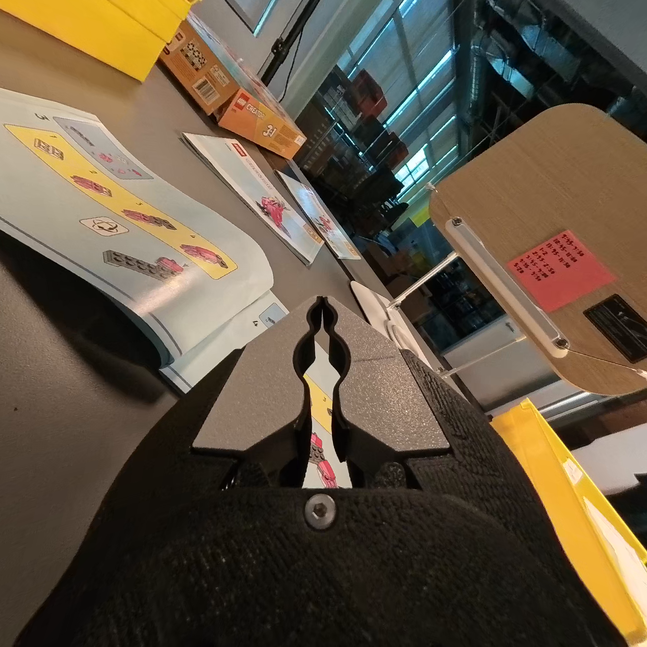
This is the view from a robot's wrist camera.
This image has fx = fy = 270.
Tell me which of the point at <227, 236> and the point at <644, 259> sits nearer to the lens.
The point at <227, 236>.

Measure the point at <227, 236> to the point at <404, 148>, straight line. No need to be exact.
About 18 feet.

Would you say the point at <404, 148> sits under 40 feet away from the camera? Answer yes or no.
Yes.

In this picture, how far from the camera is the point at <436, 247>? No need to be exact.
About 15 feet.

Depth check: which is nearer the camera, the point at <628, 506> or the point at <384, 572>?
The point at <384, 572>.

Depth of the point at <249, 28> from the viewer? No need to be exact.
About 8 feet.

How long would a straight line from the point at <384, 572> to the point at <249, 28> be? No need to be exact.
About 13 feet.

